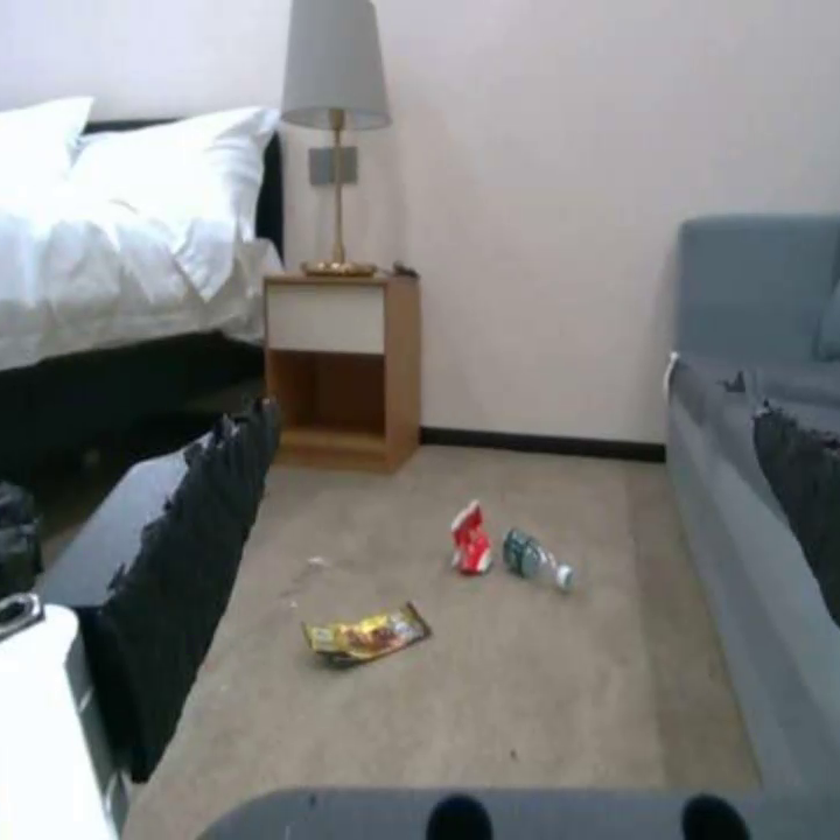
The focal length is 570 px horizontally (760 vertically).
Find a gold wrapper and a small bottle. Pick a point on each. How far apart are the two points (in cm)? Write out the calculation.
Gold wrapper: at (365, 635), depth ≈ 95.1 cm
Small bottle: at (538, 558), depth ≈ 114.6 cm
Offset in the image plane ≈ 32.0 cm
Depth offset = 114.6 − 95.1 = 19.5 cm
Distance = √(offset in the image plane² + depth offset²) = √(32.0² + 19.5²) = 37.5 cm
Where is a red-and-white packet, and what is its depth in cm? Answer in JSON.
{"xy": [473, 540], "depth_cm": 122.6}
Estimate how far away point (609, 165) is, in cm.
176.8
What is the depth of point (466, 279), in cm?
191.7
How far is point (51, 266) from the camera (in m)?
1.05
